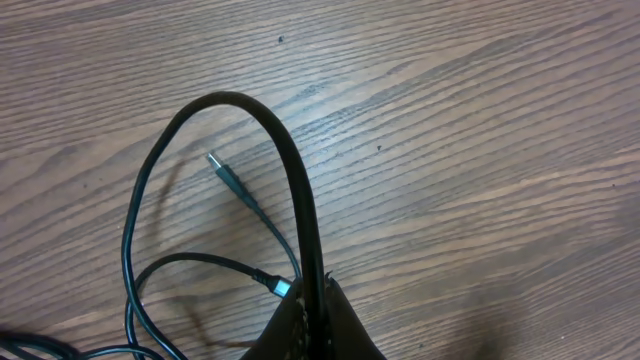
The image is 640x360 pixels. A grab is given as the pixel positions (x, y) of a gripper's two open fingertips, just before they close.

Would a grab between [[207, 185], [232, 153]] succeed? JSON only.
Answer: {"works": true}

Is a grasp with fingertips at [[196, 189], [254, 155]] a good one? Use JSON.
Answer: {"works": true}

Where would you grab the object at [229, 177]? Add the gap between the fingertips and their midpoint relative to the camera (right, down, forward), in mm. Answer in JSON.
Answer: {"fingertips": [[202, 194], [254, 158]], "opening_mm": 47, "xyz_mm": [-69, -3, 241]}

